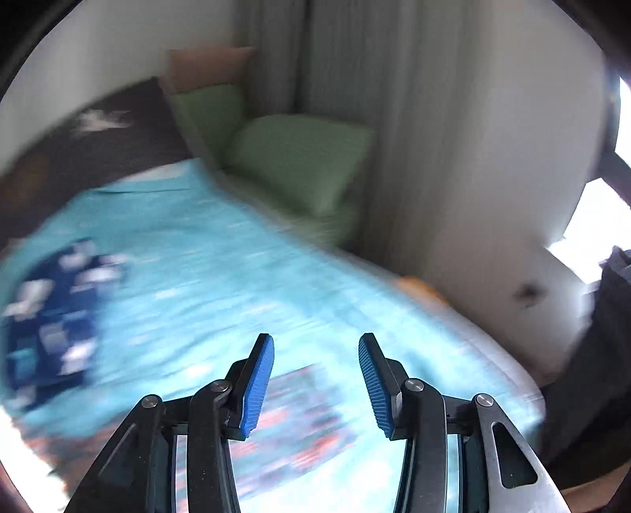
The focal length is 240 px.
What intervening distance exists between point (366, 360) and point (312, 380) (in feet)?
0.580

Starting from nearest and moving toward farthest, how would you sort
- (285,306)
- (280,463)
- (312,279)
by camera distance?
(280,463)
(285,306)
(312,279)

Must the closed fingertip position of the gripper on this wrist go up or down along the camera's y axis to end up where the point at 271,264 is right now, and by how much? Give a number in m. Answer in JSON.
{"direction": "up", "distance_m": 0.059}

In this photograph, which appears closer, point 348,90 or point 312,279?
point 312,279

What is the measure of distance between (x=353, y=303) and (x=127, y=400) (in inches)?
12.77

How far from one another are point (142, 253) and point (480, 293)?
3.104 ft

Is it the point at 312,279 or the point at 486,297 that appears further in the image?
the point at 486,297

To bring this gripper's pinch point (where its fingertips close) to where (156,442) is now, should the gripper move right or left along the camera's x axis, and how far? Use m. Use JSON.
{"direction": "left", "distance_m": 0.047}

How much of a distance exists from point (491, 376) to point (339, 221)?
603 millimetres

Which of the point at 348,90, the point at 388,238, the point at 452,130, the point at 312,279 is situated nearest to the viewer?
the point at 312,279

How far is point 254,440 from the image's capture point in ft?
0.619

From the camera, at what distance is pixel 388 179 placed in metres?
0.757

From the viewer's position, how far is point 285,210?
63.2 cm

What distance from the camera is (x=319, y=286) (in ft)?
1.237

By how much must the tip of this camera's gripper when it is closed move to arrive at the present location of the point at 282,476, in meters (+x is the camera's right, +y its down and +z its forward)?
(-0.033, 0.144, 0.037)

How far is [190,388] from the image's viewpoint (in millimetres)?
215

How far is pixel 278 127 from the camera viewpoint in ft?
2.483

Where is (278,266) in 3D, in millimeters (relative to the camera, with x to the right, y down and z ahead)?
(-65, -19, 409)

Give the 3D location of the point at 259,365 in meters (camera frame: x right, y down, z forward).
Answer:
(-0.022, 0.034, 0.089)

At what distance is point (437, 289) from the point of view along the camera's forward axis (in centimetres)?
82.4

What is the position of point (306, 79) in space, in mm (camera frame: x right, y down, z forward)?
(-41, -768, 719)

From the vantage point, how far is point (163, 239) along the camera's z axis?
0.427 m

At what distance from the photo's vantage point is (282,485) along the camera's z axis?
158mm

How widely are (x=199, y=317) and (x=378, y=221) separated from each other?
748 millimetres

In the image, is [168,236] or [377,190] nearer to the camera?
[168,236]

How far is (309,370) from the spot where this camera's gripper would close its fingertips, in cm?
15.1

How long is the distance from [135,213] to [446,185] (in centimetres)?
88.1
